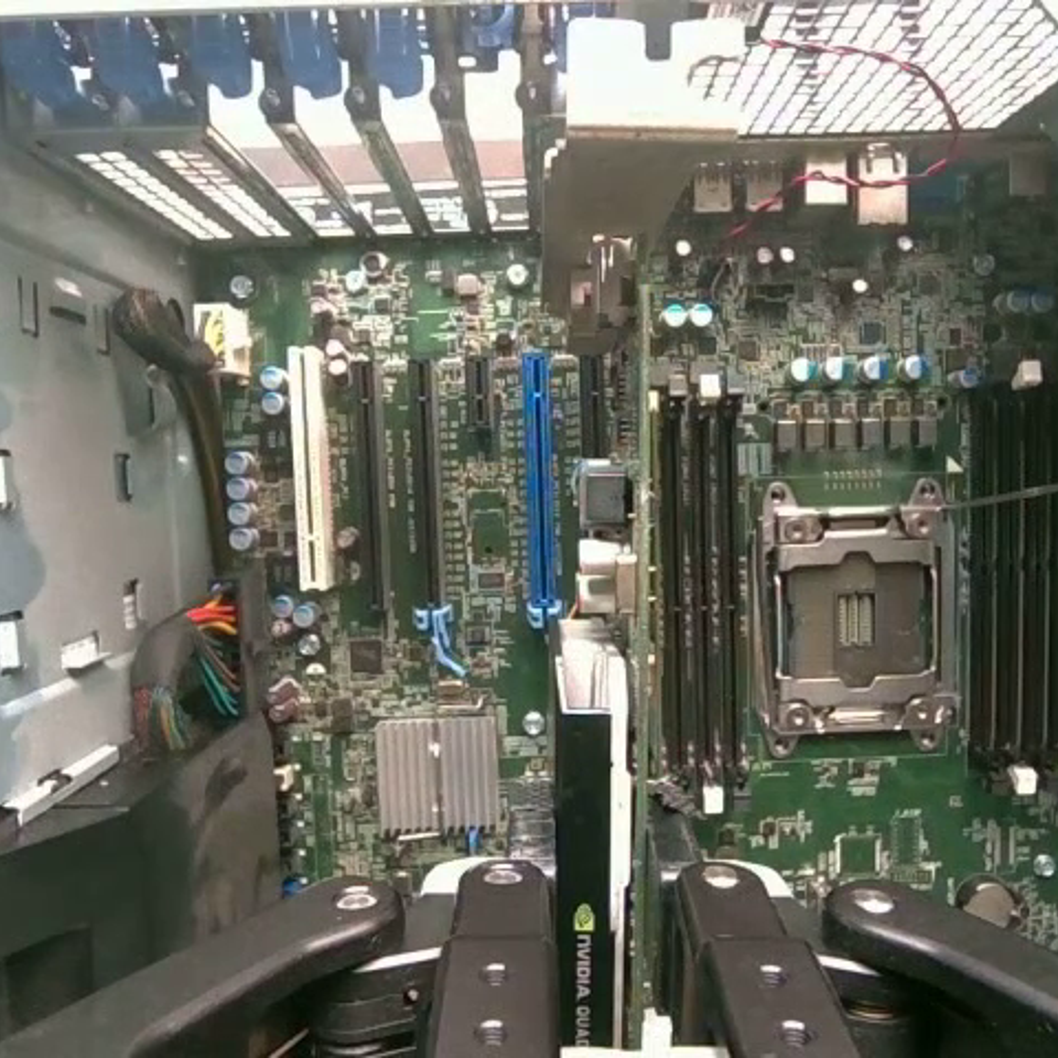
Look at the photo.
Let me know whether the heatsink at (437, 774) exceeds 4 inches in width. no
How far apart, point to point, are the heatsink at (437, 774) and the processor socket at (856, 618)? ~7 inches
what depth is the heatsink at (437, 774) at ~13 inches
